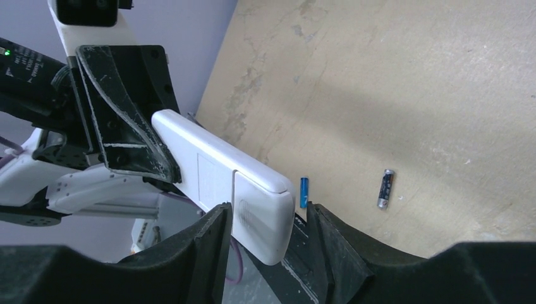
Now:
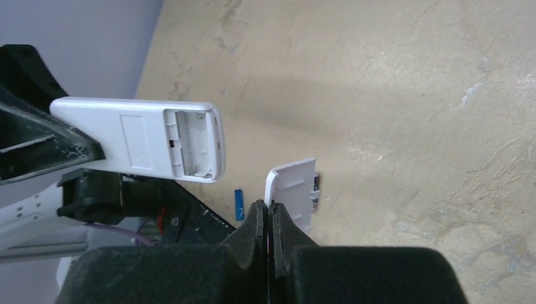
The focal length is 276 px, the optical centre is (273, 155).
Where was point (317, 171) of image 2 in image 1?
[391, 168]
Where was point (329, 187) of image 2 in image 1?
[404, 186]
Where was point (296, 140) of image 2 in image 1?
[371, 134]
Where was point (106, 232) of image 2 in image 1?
[175, 201]
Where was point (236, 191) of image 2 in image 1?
[302, 179]
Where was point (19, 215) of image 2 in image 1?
[112, 175]
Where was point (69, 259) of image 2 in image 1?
[143, 221]
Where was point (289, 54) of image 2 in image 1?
[372, 44]
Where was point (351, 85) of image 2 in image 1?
[441, 81]
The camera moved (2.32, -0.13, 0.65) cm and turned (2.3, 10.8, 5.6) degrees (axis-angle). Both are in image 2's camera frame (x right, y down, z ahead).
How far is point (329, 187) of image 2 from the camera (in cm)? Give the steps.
Same point in image 1: (404, 186)
Lens distortion: small
Corrected for the turn = (404, 186) rotated by (-2.3, -10.8, -5.6) degrees = (348, 185)
Shift in x = 348 − 329 = 19 px
Pixels from centre = 348 − 273 = 75 px
Depth = (focal length × move right − pixels from centre × move ahead) ÷ shift = (276 × 2.32 − 75 × 0.65) ÷ 19 = (640.32 − 48.75) ÷ 19 = 591.57 ÷ 19 = 31.1 cm
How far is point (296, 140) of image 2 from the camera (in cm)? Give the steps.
Same point in image 1: (371, 134)
Lens distortion: small
Corrected for the turn = (371, 134) rotated by (-2.3, -10.8, -5.6) degrees = (314, 139)
Shift in x = 314 − 296 = 18 px
Pixels from centre = 314 − 273 = 41 px
Depth = (focal length × move right − pixels from centre × move ahead) ÷ shift = (276 × 2.32 − 41 × 0.65) ÷ 18 = (640.32 − 26.65) ÷ 18 = 613.67 ÷ 18 = 34.1 cm
